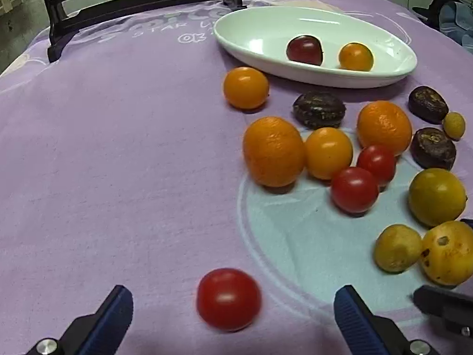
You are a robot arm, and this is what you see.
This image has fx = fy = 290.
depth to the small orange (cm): 24.9
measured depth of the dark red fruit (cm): 25.2
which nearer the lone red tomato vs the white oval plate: lone red tomato
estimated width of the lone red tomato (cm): 3.0
